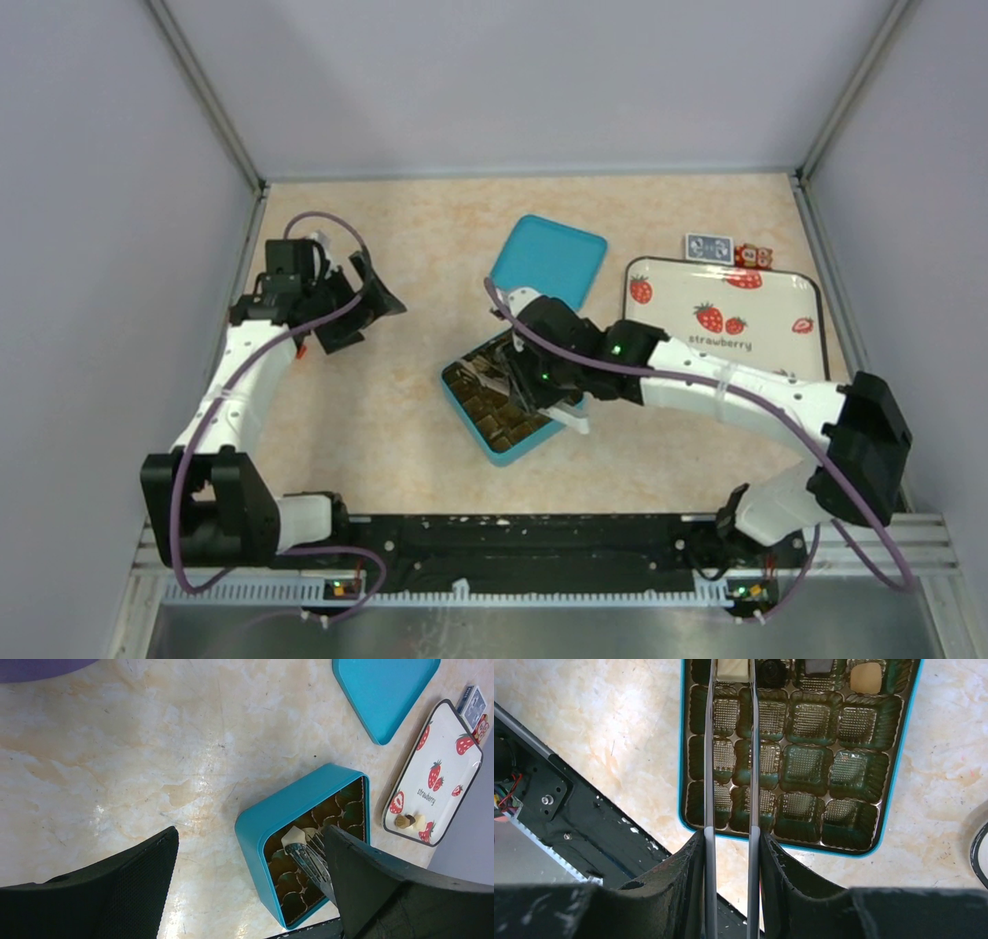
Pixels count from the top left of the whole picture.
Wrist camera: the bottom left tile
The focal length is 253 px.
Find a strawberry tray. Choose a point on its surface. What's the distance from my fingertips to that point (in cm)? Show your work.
Where the fingertips would meet: at (250, 832), depth ≈ 14.9 cm
Strawberry tray: at (443, 747), depth ≈ 53.6 cm
Ahead = object depth − fingertip depth = 53.6 − 14.9 = 38.7 cm
Right of the fingertips ≈ 41.5 cm
Down from the fingertips ≈ -13.1 cm
Straight-line distance = √(ahead² + right² + down²) = √(38.7² + 41.5² + (-13.1)²) = 58.2 cm
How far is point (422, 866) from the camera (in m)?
0.719
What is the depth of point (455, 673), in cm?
46.9
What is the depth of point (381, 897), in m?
0.084
